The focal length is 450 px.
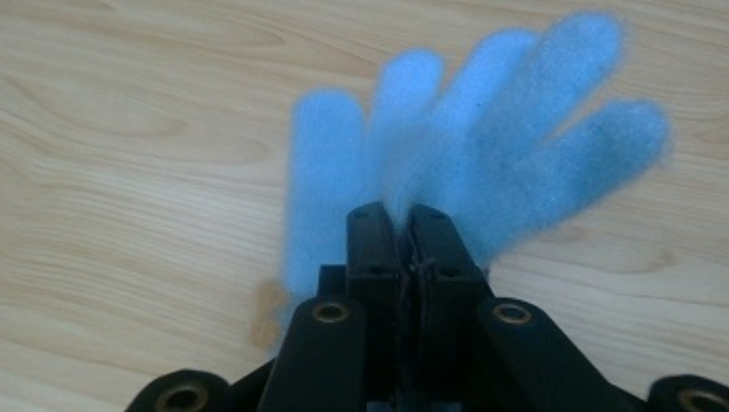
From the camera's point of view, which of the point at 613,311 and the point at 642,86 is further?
the point at 642,86

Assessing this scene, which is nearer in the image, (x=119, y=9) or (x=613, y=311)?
(x=613, y=311)

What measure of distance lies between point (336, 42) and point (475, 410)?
0.19 meters

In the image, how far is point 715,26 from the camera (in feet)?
0.75

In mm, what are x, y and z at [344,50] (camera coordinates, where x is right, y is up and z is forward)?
(-10, 76, 224)

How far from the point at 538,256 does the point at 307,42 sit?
0.485 ft

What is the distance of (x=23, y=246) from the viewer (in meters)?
0.18

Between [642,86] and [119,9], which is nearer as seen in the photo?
[642,86]

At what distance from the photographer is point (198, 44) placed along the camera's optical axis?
0.23 m

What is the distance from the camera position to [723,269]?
6.77 inches

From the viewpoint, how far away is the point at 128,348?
0.526ft

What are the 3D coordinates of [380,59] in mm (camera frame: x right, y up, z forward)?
(7, 71, 221)

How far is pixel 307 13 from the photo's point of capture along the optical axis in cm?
23.6

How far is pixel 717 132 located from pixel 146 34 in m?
0.27

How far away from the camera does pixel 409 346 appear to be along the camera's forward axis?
86 millimetres

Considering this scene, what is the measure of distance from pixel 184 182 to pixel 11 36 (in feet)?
0.46

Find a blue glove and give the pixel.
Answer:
(490, 130)

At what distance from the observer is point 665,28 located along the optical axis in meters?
0.23
